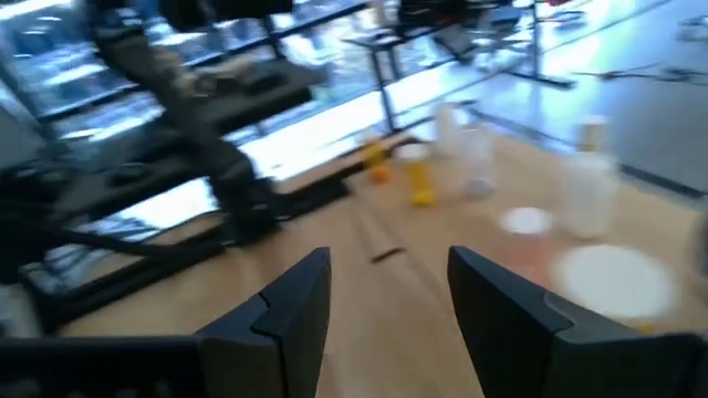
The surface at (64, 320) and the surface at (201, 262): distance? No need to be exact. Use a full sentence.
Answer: The real-world distance between the surface at (64, 320) and the surface at (201, 262) is approximately 24 cm.
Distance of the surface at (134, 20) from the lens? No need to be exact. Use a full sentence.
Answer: The surface at (134, 20) lies at roughly 52 cm from the camera.
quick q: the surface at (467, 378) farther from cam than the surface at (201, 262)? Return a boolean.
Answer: false
